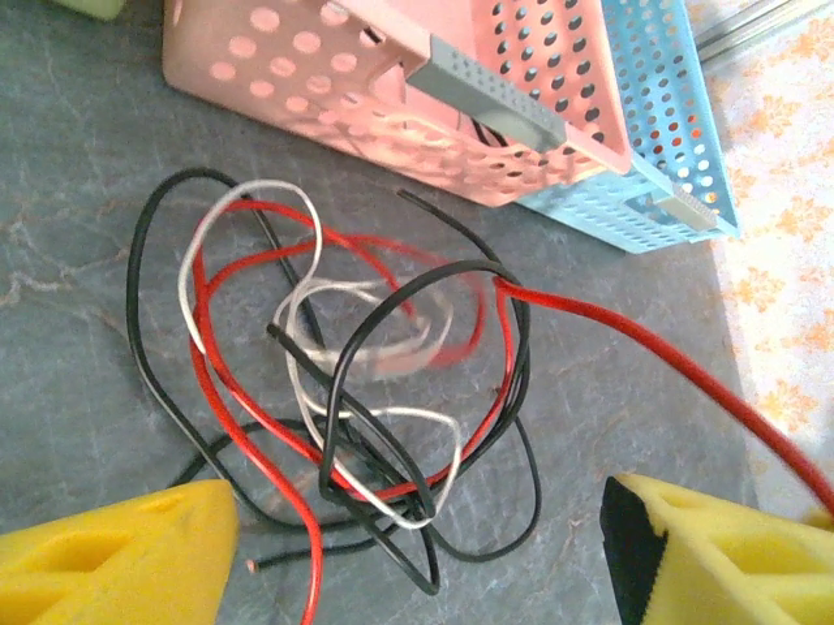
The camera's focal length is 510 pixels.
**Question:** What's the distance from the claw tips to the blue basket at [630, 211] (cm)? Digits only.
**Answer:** 31

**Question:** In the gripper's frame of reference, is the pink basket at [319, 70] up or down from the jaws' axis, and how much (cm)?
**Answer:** 7 up

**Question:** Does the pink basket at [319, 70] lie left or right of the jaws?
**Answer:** left

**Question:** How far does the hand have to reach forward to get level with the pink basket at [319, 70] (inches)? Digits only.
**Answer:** 5

